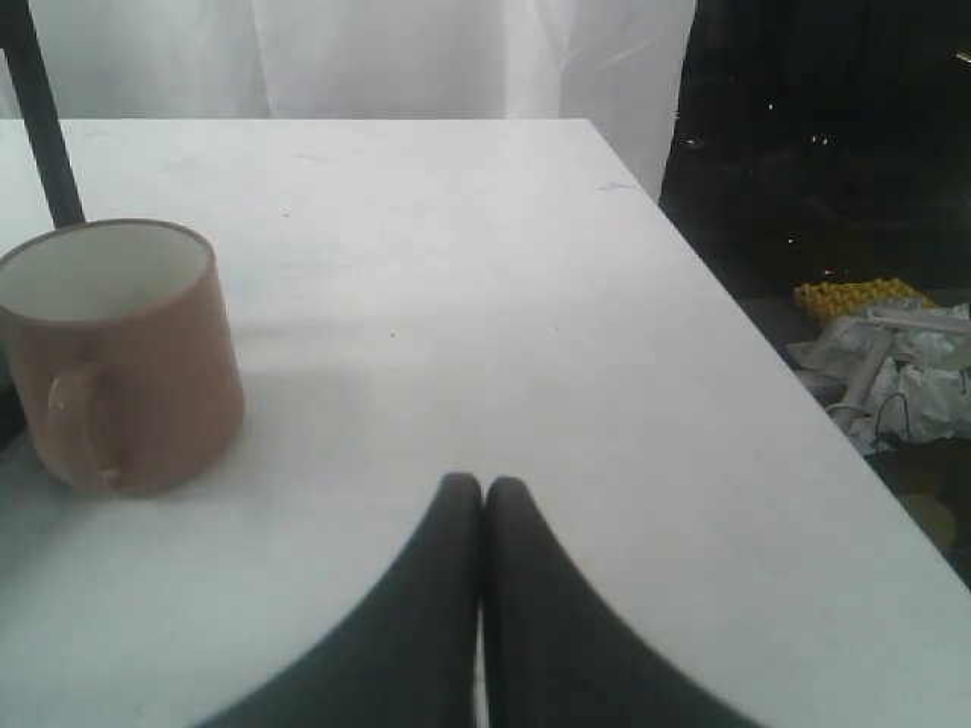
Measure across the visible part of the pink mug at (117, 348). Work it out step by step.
Actual size ~ 12.2 cm
Edge pixels: (91, 223), (148, 495)
Apparent size = sqrt((148 - 91)**2 + (495 - 223)**2) = 278 px
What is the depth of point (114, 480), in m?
0.32
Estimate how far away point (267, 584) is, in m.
0.30
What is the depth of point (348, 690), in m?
0.06
